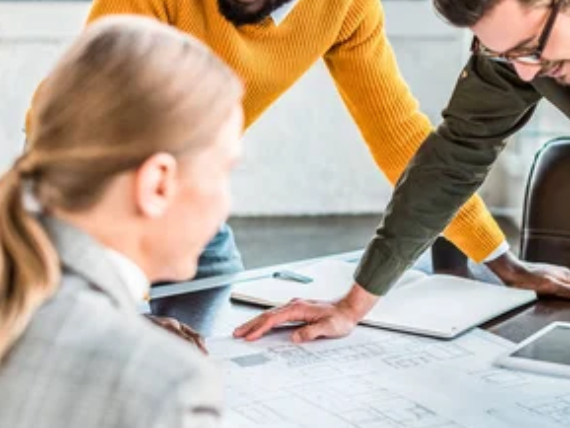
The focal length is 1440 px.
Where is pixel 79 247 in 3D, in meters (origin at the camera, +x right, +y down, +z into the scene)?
(-0.15, 0.03, 1.09)

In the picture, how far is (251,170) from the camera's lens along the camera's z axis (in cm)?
554

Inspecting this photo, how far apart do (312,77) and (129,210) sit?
4423 millimetres

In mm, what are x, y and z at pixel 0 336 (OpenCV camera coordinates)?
(-201, 87, 1035)

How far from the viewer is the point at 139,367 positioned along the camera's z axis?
39.8 inches

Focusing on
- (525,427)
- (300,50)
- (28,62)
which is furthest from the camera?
(28,62)

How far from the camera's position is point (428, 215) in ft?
7.01

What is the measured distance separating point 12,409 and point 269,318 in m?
1.02

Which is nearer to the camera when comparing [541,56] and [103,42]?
[103,42]

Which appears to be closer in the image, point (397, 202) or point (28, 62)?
point (397, 202)

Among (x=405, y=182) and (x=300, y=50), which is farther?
(x=300, y=50)

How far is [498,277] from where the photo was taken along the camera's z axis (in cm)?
229

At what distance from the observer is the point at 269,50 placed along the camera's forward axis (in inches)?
102

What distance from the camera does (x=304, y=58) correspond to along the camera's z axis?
2.60 metres

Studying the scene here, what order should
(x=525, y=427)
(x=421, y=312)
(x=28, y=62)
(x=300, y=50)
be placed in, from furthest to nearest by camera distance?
1. (x=28, y=62)
2. (x=300, y=50)
3. (x=421, y=312)
4. (x=525, y=427)

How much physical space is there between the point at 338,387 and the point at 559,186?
94 centimetres

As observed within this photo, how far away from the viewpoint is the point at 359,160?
18.3ft

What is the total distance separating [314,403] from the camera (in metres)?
1.74

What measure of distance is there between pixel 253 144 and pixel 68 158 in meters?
4.39

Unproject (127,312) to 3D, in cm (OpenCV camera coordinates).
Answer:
(-12, 7, 109)

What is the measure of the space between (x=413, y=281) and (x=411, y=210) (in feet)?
0.66

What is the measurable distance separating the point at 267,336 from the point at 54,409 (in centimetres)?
102

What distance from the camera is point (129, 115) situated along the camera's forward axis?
1.07 m
